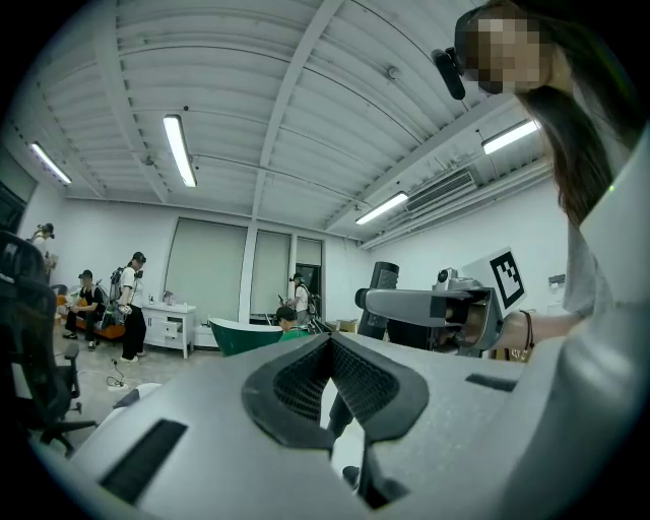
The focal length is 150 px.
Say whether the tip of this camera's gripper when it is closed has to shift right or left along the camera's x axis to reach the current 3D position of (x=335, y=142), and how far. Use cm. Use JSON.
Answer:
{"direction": "right", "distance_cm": 10.9}

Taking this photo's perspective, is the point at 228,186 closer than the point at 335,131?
No

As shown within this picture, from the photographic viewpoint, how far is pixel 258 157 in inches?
71.63

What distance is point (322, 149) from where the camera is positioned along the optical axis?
175.4 cm

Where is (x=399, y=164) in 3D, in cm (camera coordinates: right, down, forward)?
(103.8, -134.5, 185.0)

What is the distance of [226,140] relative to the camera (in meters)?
1.457

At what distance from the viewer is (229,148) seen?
5.194 ft

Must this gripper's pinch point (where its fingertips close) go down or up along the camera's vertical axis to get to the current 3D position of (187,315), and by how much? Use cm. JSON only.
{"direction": "down", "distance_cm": 85.3}

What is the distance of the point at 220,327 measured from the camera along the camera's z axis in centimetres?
187.9

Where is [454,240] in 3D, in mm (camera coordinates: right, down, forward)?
(2528, -368, 2502)

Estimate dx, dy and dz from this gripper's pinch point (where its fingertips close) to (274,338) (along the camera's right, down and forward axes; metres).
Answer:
(-0.852, 1.259, 2.172)

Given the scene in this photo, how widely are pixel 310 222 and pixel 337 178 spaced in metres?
1.530

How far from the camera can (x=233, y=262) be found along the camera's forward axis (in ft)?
9.481

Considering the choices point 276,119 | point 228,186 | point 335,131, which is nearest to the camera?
point 276,119

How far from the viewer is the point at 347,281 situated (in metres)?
3.969

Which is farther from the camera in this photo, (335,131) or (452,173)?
(452,173)

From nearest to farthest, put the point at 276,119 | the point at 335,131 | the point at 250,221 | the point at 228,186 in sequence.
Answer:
the point at 276,119 → the point at 335,131 → the point at 228,186 → the point at 250,221

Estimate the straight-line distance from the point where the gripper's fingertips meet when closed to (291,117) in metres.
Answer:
2.021

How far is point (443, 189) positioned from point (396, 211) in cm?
115.8

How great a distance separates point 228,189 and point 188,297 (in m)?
2.186

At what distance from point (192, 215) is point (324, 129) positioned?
308.3 centimetres

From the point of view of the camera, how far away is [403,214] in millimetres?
3128

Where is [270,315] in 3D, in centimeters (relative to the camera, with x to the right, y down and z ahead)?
(-119.2, 121.6, 307.9)

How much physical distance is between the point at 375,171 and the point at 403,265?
2355mm

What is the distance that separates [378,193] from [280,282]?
2.667 meters

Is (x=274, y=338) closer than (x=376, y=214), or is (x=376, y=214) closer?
(x=274, y=338)

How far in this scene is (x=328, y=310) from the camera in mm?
3560
